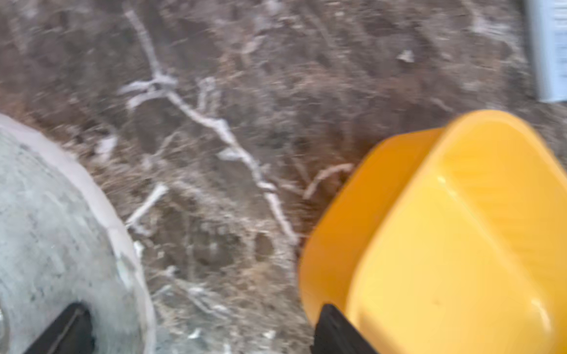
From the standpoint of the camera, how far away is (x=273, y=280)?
22.1 cm

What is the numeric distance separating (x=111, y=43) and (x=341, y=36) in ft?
0.513

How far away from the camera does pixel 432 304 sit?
0.285m

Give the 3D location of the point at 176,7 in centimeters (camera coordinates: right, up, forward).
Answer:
(-6.4, 9.6, 18.0)

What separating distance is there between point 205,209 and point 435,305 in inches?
7.45

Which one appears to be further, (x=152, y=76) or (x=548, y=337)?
(x=548, y=337)

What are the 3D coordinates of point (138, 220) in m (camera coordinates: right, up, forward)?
(-0.083, -0.024, 0.177)

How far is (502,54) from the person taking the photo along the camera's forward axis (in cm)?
31.2

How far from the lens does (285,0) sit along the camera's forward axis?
0.215m

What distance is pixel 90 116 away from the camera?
159 millimetres

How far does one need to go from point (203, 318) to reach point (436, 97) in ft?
0.743

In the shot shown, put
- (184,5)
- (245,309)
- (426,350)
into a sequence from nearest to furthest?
1. (184,5)
2. (245,309)
3. (426,350)

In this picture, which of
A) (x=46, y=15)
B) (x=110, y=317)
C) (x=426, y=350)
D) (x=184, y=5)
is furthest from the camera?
(x=426, y=350)

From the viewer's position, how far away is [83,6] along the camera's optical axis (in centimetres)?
15.3

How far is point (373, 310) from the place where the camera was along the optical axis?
0.259 metres

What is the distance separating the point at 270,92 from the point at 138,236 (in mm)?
117

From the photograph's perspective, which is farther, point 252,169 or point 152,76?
point 252,169

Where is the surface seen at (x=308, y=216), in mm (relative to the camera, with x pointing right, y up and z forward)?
(13, -23, 231)

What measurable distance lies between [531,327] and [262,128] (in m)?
0.274

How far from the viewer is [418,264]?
277 mm

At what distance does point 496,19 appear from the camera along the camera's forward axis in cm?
30.9

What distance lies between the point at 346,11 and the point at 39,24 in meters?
0.200

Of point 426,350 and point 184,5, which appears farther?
point 426,350
